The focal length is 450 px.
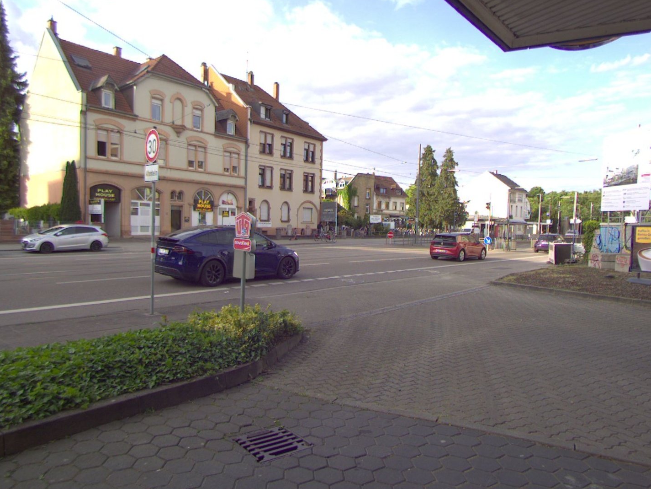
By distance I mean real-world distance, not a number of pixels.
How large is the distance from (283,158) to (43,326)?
43.0 meters

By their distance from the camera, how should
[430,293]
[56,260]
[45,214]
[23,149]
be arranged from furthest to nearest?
[23,149], [45,214], [56,260], [430,293]

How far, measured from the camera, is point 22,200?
38.5m

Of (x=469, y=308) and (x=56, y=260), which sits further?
(x=56, y=260)

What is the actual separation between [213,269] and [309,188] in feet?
133

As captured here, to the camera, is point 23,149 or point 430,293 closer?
point 430,293

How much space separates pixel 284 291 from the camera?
38.4 ft

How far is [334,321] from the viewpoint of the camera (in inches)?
323

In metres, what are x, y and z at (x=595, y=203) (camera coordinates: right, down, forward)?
(11.67, -1.68, 20.11)

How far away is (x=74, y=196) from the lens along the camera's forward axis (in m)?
31.2

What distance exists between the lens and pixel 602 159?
19.8m

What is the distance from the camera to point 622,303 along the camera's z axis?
31.8ft

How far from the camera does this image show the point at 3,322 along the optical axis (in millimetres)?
6852

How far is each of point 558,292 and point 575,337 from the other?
508 cm

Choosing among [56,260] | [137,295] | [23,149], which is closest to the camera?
[137,295]

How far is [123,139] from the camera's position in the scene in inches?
1345

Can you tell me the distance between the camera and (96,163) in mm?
32578

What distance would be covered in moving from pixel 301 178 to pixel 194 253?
39.9m

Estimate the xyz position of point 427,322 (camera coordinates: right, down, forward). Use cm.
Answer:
(182, 134, 816)

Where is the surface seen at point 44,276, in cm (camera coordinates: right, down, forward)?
(-796, 87, 1233)

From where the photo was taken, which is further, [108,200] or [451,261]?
[108,200]

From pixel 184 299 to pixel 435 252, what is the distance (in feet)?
58.3

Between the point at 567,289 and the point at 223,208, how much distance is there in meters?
32.2
